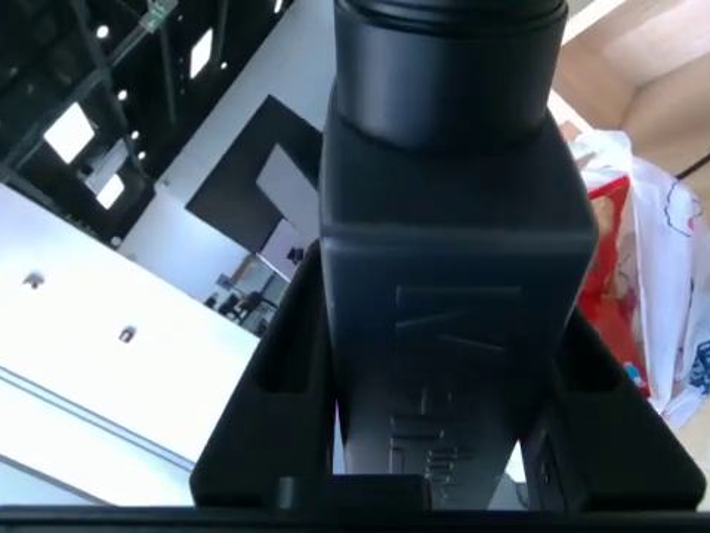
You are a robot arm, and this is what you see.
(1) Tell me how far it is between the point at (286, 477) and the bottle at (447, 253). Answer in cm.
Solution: 3.7cm
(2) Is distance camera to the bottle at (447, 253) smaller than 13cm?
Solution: Yes
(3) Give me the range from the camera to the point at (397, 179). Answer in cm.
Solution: 6.4cm
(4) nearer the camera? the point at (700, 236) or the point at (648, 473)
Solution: The point at (648, 473)
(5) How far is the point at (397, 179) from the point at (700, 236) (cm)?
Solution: 37.7cm
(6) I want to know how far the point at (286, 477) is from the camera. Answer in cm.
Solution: 6.5cm
